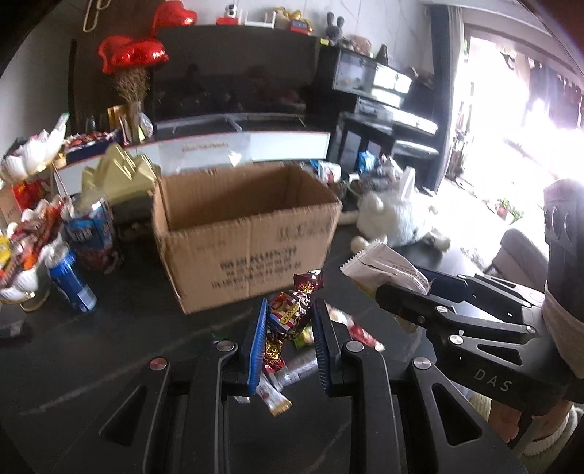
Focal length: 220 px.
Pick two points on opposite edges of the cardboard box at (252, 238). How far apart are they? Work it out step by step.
Physical span: about 20.5 cm
Edges: (235, 167), (265, 292)
Span in the image = sqrt((265 - 235)^2 + (292 - 167)^2) = 129 px
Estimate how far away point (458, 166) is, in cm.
264.2
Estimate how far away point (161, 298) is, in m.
0.309
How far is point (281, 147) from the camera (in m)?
1.403
